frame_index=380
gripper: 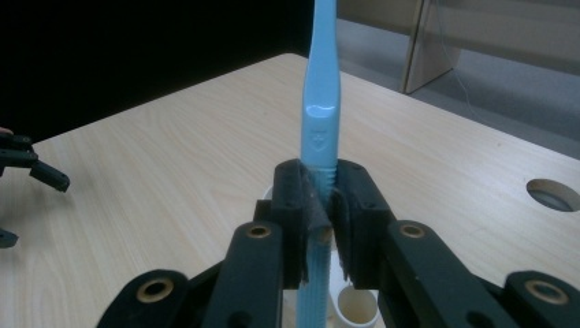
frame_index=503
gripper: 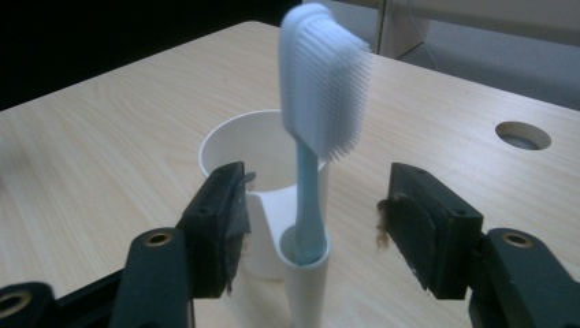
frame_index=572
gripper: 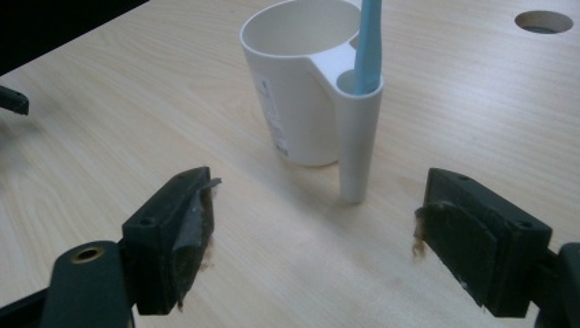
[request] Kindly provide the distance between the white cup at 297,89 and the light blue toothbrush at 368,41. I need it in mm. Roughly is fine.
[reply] 63 mm
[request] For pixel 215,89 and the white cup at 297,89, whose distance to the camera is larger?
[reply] pixel 215,89
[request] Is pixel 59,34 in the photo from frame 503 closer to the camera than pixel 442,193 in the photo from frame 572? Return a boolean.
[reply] false
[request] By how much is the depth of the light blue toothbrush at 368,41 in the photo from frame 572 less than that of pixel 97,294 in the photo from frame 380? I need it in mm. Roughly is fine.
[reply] 149 mm
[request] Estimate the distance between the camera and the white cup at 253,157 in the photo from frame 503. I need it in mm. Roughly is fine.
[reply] 208 mm
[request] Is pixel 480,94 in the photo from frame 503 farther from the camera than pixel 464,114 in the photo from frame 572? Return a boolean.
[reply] true
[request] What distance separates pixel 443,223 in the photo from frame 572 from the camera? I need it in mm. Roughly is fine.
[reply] 85 mm
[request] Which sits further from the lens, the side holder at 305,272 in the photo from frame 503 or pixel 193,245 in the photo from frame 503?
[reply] the side holder at 305,272 in the photo from frame 503
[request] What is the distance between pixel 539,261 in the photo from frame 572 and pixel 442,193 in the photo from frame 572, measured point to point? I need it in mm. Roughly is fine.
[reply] 28 mm
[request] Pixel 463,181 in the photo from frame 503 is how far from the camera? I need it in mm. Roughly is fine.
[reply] 264 mm
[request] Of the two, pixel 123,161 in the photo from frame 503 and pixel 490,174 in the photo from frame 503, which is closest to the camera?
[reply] pixel 490,174 in the photo from frame 503
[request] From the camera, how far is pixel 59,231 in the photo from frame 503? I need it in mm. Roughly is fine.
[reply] 254 mm
